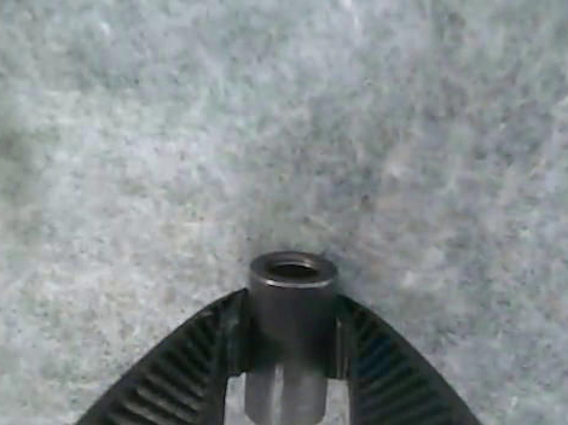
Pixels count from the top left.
Camera distance of pixel column 329, row 234? Use mm. Answer in JSON.
=> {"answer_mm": 121}
Need depth of the black sleeve at column 287, row 349 from the camera. Use mm. Answer in JSON.
=> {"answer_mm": 110}
does the camera sit more than 190 mm from pixel column 411, row 251
Answer in JSON.
=> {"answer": false}
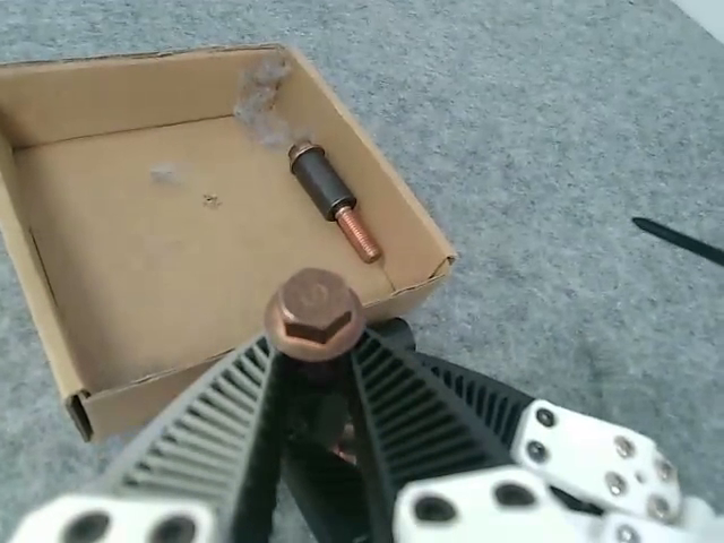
Camera distance of the bolt at column 318, row 311? Use mm. Answer in JSON.
=> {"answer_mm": 110}
Need depth of pixel column 227, row 278 from the camera. Use mm. Answer in JSON.
=> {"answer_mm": 244}
does the camera sit more than 200 mm from pixel column 458, row 86
Answer in JSON.
=> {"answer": true}
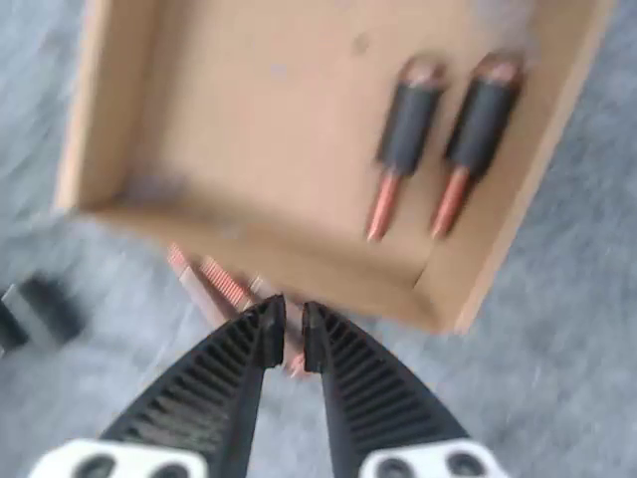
Camera distance of the cardboard box at column 75, row 128? Use mm. Answer in JSON.
=> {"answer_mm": 151}
Need depth of pixel column 118, row 39 from the camera. Use mm. Answer in JSON.
=> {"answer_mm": 157}
does the camera sit more than 100 mm from the loose bolts at column 220, row 285
Answer in JSON.
=> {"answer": true}
